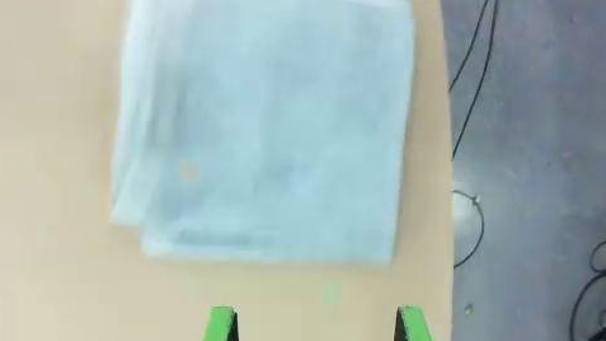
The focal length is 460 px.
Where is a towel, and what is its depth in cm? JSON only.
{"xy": [264, 164], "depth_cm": 27.7}
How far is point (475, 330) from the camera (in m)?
1.327
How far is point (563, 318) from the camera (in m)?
1.324
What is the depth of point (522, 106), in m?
1.159
